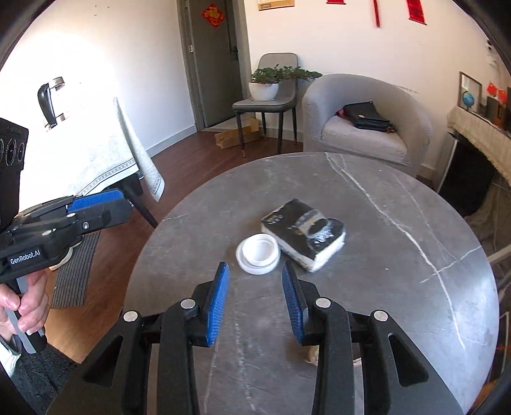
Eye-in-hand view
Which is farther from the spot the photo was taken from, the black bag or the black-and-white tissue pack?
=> black bag
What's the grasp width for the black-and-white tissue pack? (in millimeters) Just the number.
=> 52
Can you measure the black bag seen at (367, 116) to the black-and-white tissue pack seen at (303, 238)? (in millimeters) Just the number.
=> 1149
